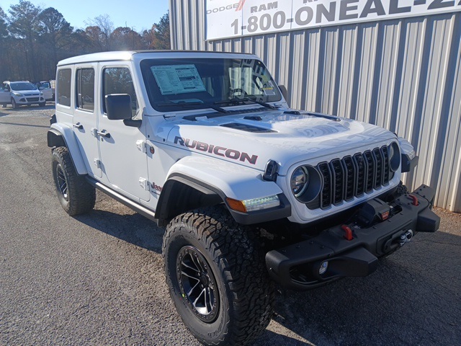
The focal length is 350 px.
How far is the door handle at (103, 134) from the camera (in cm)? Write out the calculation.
Edges: (96, 132), (110, 134)
Actual size ~ 13.8 cm
Size in the image = sqrt((110 - 96)**2 + (134 - 132)**2) = 14 px
Depth = focal length * actual size / size in the image = 350 * 13.8 / 14 = 345.0 cm
